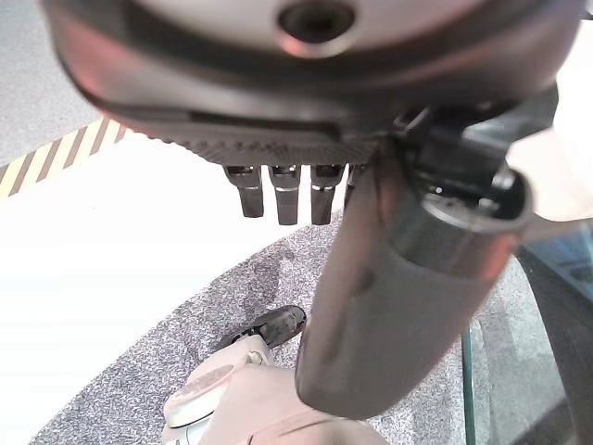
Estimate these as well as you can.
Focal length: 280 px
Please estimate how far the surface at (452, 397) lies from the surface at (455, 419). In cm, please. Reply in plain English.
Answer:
That's roughly 4.3 centimetres.
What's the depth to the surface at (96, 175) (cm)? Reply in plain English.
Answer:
62.5 centimetres from the camera.
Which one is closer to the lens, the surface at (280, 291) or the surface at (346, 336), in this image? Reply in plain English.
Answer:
Looks like the surface at (346, 336).
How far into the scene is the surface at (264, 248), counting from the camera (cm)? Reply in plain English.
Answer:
About 63.1 centimetres from the camera.
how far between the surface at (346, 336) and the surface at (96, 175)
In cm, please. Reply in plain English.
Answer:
I'd say 75.3 centimetres.
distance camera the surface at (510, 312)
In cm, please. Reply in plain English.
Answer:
Roughly 67.4 centimetres.
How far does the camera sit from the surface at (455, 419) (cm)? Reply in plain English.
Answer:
59.5 centimetres, roughly.
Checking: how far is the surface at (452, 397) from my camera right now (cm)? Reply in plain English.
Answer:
It's 60.7 centimetres away.
